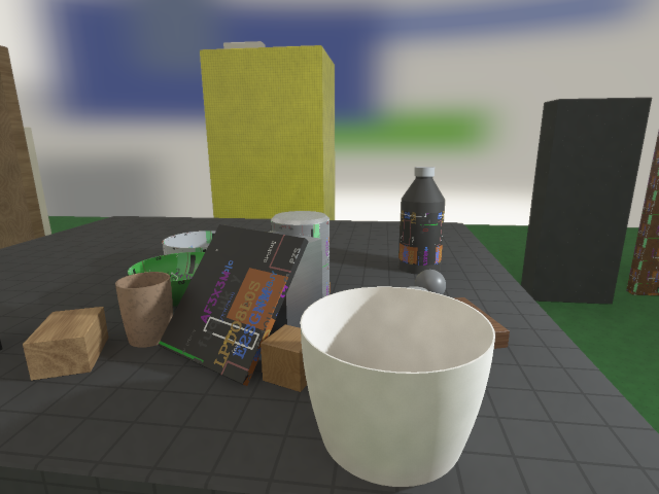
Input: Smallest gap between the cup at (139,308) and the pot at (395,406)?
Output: 7.4 inches
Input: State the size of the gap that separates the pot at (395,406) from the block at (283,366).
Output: 0.9 inches
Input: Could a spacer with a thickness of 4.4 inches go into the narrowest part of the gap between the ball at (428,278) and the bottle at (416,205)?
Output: nope
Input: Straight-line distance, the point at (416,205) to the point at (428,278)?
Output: 5.4 inches
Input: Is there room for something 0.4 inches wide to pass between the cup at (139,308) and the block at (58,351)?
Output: yep
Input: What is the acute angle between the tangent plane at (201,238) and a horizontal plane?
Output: 88°
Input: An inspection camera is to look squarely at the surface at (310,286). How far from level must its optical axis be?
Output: 0°
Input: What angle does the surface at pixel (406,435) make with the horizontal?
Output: 81°
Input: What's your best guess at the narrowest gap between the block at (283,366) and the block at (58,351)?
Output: 6.3 inches
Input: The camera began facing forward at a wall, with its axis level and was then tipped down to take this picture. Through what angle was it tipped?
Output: 15°
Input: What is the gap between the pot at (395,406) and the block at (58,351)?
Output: 8.4 inches
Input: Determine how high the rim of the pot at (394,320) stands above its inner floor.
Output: 3.2 inches
